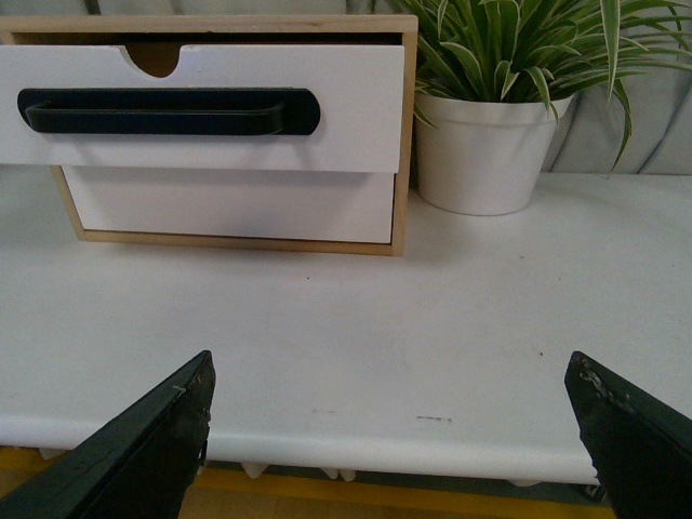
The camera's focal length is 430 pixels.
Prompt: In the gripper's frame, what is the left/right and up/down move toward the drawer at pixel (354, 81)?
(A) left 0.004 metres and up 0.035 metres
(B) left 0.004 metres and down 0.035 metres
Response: A

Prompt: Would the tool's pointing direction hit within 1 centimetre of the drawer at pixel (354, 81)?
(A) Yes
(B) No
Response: B

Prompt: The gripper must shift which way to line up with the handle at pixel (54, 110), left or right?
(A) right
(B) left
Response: B

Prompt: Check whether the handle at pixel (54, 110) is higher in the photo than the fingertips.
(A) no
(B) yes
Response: B

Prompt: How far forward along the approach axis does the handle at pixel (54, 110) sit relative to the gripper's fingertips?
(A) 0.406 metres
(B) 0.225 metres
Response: B

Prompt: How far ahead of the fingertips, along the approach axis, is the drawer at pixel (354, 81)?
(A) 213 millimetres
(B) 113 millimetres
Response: A

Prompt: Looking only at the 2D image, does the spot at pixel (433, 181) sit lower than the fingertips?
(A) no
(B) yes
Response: A

